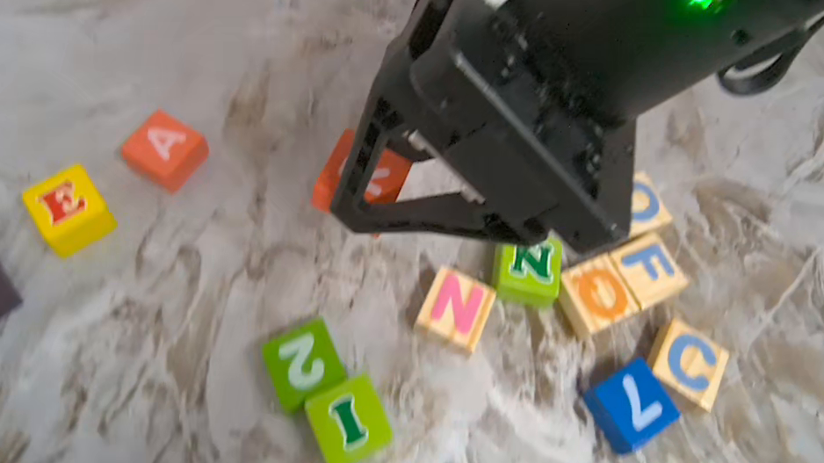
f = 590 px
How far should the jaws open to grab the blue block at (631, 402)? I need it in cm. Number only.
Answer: 3.4
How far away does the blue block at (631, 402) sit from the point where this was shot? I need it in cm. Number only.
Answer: 26.3
